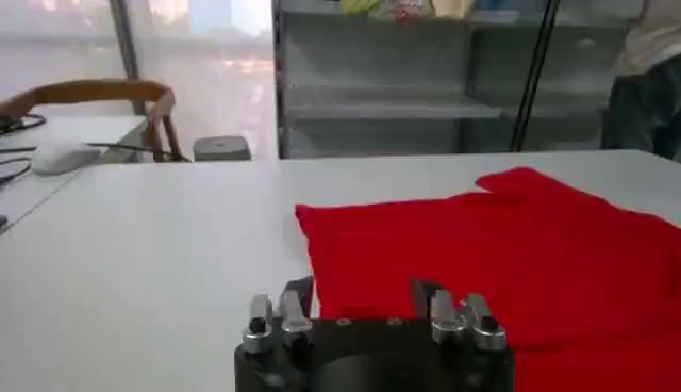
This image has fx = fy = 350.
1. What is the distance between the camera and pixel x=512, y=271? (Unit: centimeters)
39.1
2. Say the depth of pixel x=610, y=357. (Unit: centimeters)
28.8
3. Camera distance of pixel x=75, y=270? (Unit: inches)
14.6
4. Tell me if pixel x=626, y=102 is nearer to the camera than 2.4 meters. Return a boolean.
true
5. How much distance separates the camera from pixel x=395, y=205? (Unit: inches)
20.4
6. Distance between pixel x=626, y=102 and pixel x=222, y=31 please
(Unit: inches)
70.9
